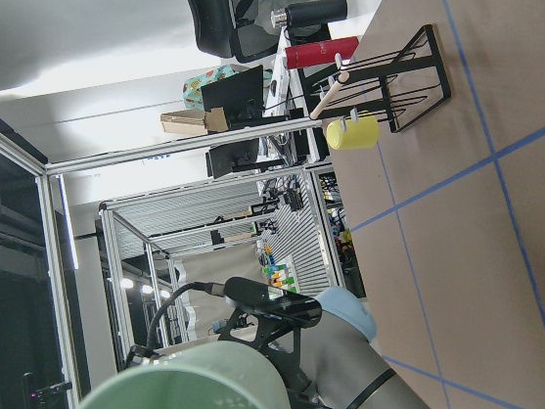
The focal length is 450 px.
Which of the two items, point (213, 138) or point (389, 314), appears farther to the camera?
point (213, 138)

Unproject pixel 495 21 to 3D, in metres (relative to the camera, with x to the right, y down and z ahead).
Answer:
(0.304, -0.251, 0.629)

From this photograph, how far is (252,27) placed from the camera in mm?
2478

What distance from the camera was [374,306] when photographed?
1.386 meters

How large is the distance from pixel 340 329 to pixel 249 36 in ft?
7.431

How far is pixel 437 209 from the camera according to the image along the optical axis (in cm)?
89.0

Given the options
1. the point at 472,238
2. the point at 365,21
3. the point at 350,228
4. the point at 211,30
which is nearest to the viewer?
the point at 472,238

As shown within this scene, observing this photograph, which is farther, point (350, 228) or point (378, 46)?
point (350, 228)

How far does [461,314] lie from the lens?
2.898 feet

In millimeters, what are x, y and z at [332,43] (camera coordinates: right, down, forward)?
(178, -481, 1365)

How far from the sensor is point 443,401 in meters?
1.035

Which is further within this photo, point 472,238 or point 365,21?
point 365,21

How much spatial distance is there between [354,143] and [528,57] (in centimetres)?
36.7

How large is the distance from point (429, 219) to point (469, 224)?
142 millimetres

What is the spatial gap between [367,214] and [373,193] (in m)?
0.103

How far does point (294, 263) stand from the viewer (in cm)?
286.6

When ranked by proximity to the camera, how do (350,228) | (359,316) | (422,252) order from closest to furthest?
(359,316) < (422,252) < (350,228)

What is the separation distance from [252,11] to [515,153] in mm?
2119

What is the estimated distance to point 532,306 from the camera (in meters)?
0.672

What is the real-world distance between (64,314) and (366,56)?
1.146m

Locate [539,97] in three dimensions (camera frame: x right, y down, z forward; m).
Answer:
(0.335, -0.135, 0.579)

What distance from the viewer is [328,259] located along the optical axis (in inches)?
80.94

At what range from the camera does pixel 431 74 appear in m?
0.806
